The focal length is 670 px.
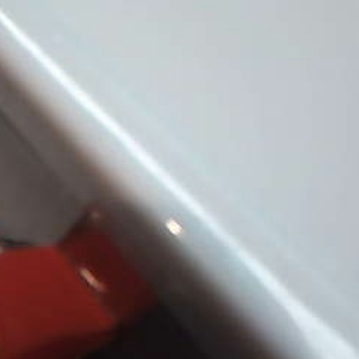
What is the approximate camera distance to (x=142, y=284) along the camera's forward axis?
0.078m

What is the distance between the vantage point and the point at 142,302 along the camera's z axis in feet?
0.256

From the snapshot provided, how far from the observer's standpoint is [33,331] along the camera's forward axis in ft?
0.248

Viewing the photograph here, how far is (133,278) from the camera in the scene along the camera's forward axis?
7.9 cm

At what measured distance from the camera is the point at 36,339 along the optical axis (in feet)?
0.246

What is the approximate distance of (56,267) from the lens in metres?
0.081

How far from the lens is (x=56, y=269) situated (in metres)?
0.081

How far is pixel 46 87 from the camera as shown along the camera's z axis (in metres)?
0.077
